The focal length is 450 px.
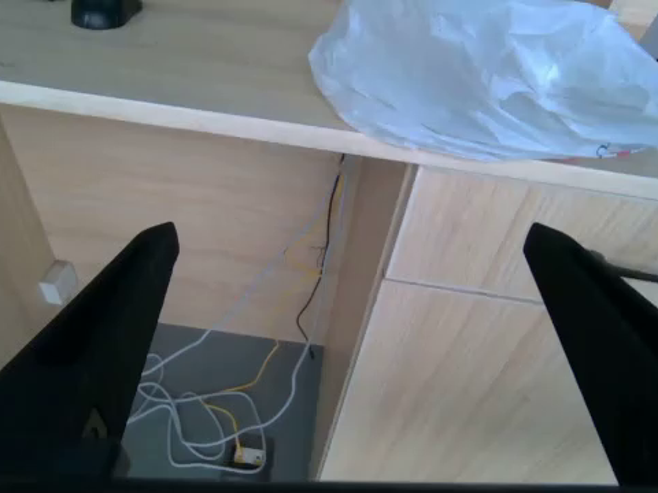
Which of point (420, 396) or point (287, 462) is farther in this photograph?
point (287, 462)

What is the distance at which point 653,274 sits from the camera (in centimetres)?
41.9

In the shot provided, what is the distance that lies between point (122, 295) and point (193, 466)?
1166 mm

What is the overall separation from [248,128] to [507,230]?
0.254 meters

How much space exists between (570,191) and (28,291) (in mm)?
1216

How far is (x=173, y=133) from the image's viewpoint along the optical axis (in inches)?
36.99

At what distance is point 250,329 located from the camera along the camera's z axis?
133.0 centimetres

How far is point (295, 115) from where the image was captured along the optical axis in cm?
37.9

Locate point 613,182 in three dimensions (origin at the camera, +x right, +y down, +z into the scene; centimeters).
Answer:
(23.3, -5.2, 36.6)

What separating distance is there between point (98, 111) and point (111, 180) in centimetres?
72.8

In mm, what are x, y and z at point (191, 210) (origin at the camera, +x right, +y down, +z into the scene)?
(-333, -88, 1068)

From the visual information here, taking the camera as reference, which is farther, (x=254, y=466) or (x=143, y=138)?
(x=254, y=466)

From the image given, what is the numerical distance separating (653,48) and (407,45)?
357 millimetres

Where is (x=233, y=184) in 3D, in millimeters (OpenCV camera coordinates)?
(-218, -143, 1013)

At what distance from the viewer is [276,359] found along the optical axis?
129.2cm

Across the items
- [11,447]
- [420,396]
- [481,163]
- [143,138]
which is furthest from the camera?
[143,138]

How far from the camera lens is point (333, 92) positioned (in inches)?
15.01

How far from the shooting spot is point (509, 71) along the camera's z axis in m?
0.279

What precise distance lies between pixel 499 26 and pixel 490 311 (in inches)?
12.19

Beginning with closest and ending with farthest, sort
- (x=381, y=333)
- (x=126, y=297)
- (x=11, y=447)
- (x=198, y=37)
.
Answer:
(x=11, y=447) → (x=126, y=297) → (x=198, y=37) → (x=381, y=333)

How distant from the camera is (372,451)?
727mm

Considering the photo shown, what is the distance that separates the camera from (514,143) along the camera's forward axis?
323 mm
